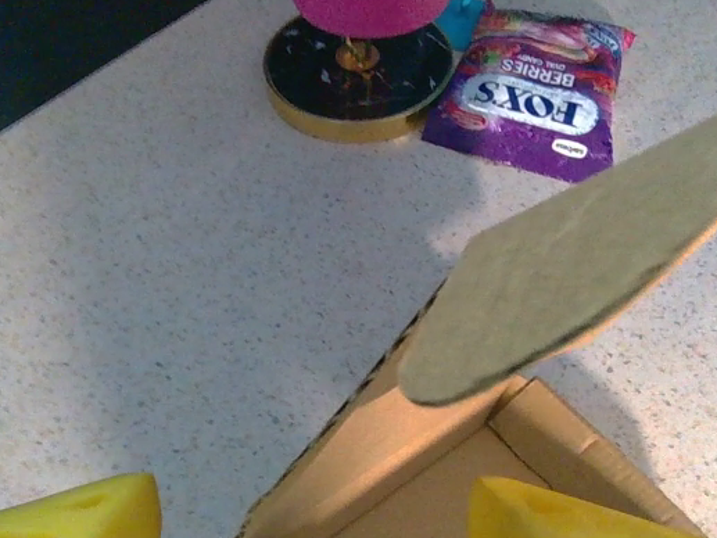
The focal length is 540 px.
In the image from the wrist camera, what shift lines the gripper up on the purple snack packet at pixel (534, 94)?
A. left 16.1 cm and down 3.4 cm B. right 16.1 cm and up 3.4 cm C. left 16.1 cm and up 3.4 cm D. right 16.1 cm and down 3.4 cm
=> B
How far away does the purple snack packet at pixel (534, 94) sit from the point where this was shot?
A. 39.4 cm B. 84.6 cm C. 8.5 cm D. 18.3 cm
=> A
